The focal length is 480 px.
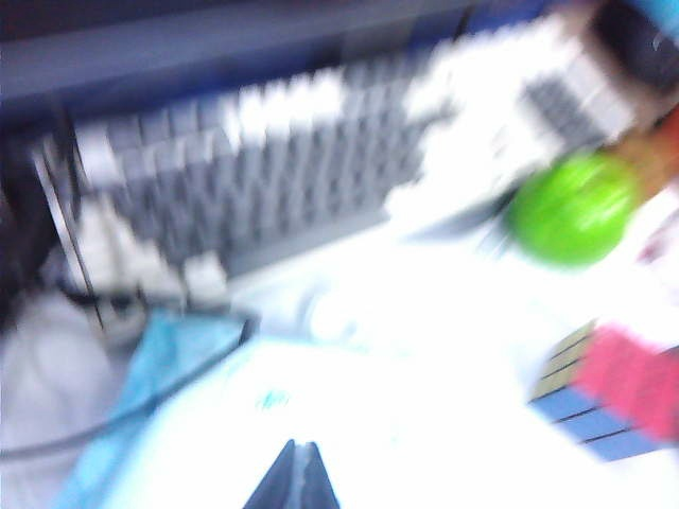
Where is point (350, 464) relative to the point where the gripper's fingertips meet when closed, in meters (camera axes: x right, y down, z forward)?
(0.010, 0.064, 0.140)

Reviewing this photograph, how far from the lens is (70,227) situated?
28.0 cm

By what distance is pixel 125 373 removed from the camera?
0.279 m

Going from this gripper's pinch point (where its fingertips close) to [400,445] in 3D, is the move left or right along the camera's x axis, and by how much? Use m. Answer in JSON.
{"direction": "right", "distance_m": 0.035}

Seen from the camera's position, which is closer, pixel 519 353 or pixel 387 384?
pixel 387 384

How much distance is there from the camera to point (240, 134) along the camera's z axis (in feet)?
1.061

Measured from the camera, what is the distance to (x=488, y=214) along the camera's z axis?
1.239 ft

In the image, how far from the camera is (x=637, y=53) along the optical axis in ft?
1.490

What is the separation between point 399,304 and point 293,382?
4.16 inches

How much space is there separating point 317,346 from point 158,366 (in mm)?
85

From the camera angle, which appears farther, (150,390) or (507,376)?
(507,376)

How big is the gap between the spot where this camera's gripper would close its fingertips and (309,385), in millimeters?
161

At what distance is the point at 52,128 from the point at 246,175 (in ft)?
0.402

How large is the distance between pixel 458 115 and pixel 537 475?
0.256 m

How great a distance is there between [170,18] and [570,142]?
314 millimetres

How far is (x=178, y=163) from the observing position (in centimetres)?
30.5

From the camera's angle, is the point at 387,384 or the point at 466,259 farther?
the point at 466,259

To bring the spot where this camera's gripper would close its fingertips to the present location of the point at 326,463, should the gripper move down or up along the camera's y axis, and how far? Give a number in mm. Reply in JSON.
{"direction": "down", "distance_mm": 63}

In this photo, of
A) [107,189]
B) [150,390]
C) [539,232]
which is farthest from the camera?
[539,232]

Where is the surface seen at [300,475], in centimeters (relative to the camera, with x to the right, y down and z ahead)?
(-0.8, 3.7, 8.2)

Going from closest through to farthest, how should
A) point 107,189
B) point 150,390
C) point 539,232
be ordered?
point 150,390
point 107,189
point 539,232

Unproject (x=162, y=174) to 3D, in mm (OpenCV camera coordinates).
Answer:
(-115, -51, 300)

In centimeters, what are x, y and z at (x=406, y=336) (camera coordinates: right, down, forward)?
(3.9, 5.4, 31.9)

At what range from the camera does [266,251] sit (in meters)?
0.296

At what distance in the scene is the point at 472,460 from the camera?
0.246m

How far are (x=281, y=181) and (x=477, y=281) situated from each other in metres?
0.157

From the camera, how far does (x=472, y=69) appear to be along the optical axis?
39.3 centimetres
